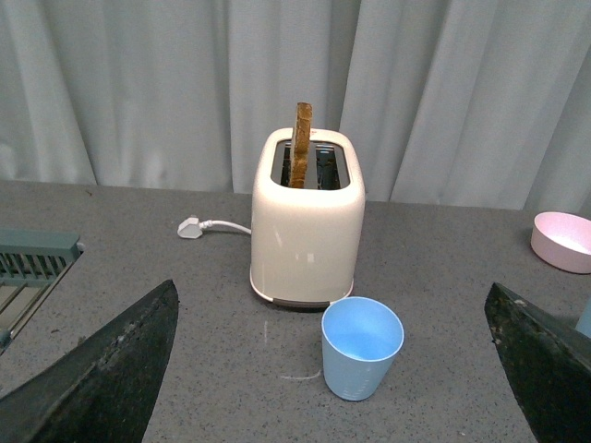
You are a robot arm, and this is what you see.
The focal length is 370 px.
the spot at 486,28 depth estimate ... 537 millimetres
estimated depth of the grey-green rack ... 556 millimetres
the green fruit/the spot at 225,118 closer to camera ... not in the image
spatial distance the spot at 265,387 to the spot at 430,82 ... 500 millimetres
